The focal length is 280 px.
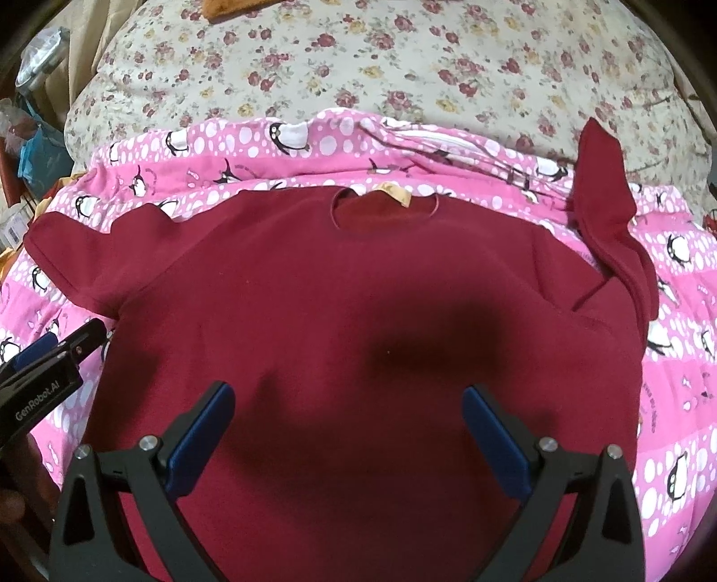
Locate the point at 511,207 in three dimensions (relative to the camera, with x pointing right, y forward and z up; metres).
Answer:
(0.178, 0.245, 0.107)

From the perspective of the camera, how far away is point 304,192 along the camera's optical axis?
260 millimetres

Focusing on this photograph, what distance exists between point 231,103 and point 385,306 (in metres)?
0.367

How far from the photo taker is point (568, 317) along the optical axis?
0.120 m

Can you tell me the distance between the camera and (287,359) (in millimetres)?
141

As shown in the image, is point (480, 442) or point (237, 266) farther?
point (237, 266)

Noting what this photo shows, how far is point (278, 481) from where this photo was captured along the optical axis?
0.108 metres

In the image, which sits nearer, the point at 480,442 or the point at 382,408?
the point at 480,442

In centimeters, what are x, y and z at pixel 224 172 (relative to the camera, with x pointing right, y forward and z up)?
(-16.3, 31.1, 17.9)

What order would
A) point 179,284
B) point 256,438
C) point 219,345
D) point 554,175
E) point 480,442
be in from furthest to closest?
point 554,175
point 179,284
point 219,345
point 256,438
point 480,442

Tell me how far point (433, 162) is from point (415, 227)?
5.20 inches

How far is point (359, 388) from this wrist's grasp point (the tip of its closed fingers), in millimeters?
6

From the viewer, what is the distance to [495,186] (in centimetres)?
25.4

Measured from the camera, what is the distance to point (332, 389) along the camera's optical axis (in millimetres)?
131

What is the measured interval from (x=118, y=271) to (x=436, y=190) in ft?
1.113

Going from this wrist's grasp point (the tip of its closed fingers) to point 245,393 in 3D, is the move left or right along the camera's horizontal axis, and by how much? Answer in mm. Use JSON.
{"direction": "left", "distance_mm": 55}

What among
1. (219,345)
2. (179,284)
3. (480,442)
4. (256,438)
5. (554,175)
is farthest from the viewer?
(554,175)

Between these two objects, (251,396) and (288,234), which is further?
(288,234)

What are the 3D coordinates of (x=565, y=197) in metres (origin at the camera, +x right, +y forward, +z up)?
(0.269, 0.237, 0.133)

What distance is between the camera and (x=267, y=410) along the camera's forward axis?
12.9 centimetres

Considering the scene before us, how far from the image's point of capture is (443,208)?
0.220 meters

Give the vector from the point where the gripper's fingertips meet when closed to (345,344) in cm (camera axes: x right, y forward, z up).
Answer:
(-0.2, 1.3, 1.7)

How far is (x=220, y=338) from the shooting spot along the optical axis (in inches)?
6.07

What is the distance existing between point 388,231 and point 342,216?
48mm

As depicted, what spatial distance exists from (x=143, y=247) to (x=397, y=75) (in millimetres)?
343

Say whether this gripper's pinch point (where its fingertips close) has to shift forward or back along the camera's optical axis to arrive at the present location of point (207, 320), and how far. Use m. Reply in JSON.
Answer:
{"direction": "forward", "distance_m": 0.035}

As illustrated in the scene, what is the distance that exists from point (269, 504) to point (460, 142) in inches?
13.26
